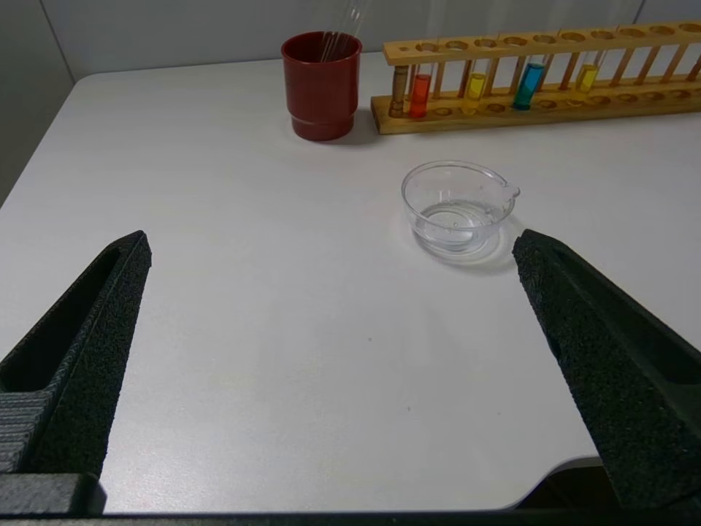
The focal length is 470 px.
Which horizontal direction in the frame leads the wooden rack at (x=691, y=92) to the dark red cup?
Left.
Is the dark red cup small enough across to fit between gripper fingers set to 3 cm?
No.
